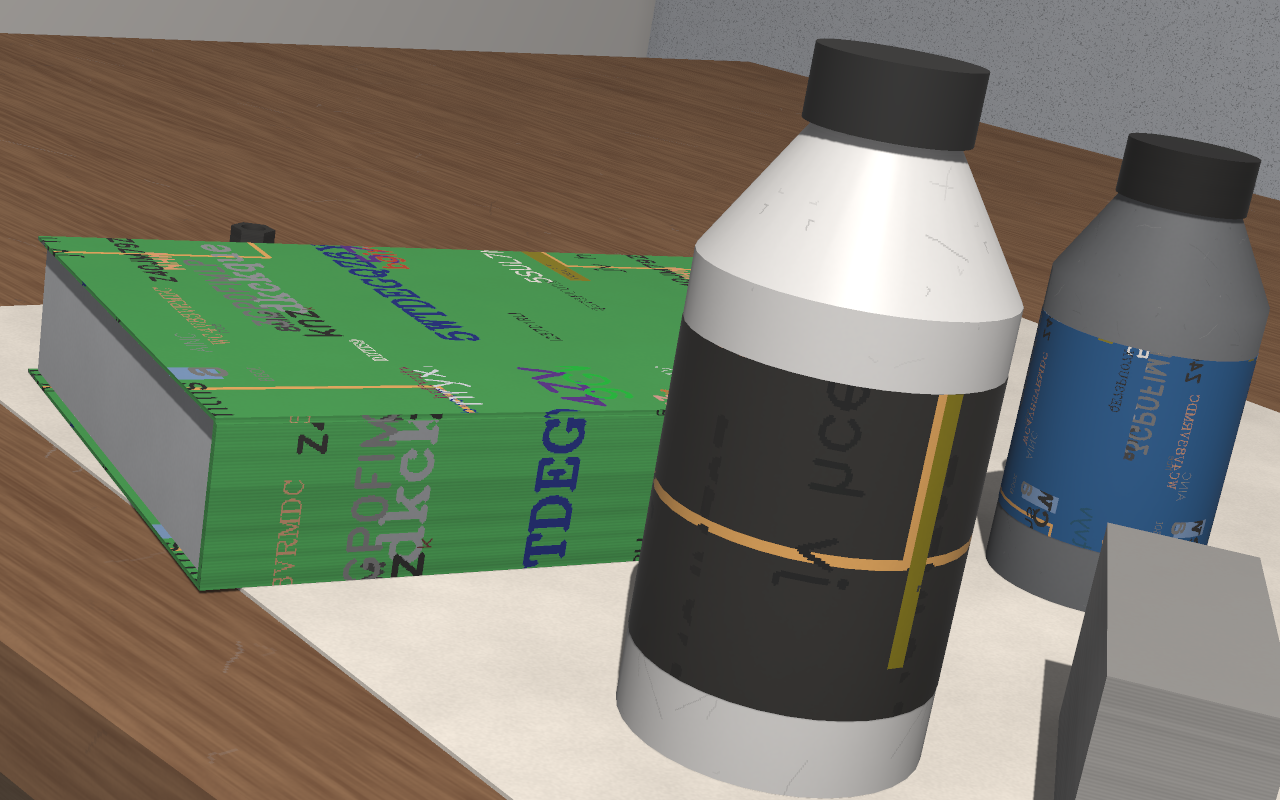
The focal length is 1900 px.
(1) depth check: pixel [1178, 685] beyond the bottle @ [1135, 369]? (Y/N)
Solution: N
(2) distance from camera to the book @ [365, 401]? Use metres.
Solution: 0.388 metres
(3) Taking 0.19 metres as the threshold, is pixel [273, 456] beyond it from the camera? (Y/N)
Solution: Y
(4) Tell me the distance from the viewpoint to pixel [742, 719]. Use metres.
Solution: 0.329 metres
